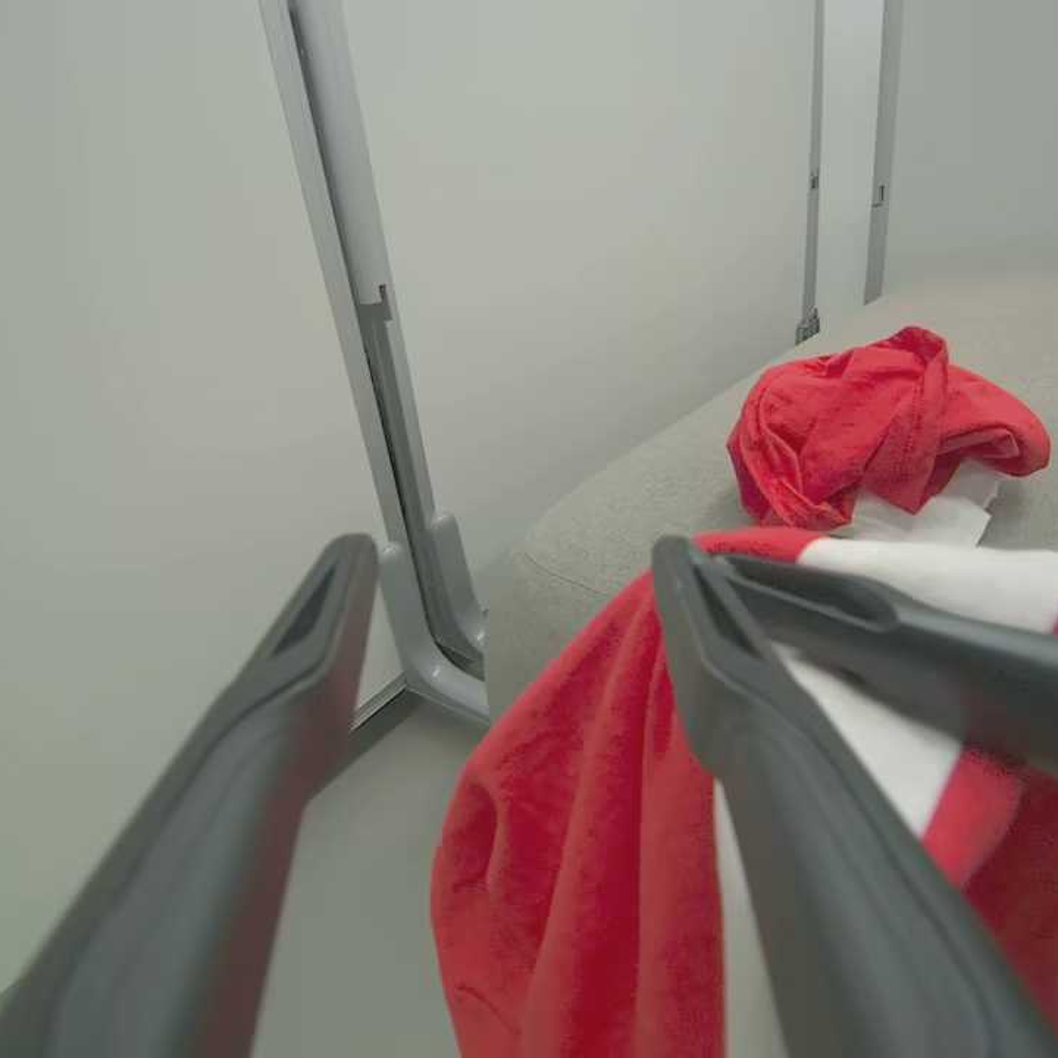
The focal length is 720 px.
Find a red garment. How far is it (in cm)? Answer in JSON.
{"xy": [872, 416], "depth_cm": 41.7}
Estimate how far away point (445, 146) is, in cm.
72.0
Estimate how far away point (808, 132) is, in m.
1.34
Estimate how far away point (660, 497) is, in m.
0.54
